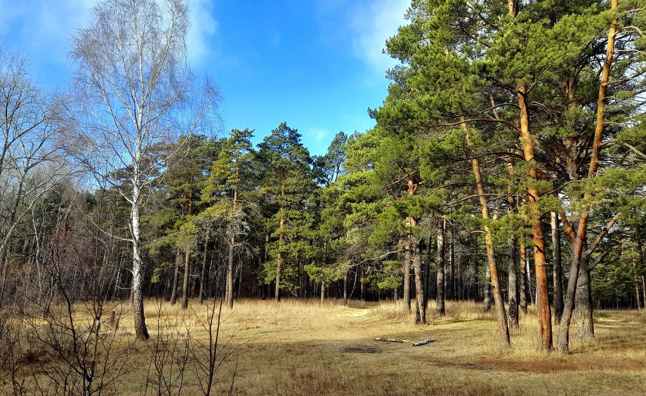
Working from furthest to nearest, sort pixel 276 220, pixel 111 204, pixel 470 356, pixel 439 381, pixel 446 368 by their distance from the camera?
pixel 276 220, pixel 111 204, pixel 470 356, pixel 446 368, pixel 439 381

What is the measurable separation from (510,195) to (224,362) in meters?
8.88

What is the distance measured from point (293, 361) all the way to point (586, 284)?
8.87 metres

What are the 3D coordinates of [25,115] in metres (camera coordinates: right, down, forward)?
(-9.33, -2.59, 11.02)

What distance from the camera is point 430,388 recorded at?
19.7 feet

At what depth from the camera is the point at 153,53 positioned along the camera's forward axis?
11453 mm

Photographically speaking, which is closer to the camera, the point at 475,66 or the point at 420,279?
the point at 475,66

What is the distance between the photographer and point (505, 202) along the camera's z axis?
15.5 m

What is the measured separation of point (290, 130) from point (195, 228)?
1457 centimetres

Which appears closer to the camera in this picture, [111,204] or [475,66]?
[475,66]

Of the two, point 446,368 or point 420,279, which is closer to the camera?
point 446,368

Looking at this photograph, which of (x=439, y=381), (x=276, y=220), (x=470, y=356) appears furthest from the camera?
(x=276, y=220)

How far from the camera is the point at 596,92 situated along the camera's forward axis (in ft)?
30.2

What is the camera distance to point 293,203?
28.2m

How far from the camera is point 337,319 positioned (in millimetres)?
18875

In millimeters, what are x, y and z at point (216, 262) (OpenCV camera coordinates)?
(-1058, 640, 3504)

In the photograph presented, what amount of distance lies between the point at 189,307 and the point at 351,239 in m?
11.3

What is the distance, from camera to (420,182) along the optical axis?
648 inches

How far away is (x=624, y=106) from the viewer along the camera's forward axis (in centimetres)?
881

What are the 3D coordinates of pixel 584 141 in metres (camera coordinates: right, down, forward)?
(6.97, -1.50, 9.39)

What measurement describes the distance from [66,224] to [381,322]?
22788 millimetres

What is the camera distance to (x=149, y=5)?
37.4ft

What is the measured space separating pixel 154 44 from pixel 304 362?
425 inches
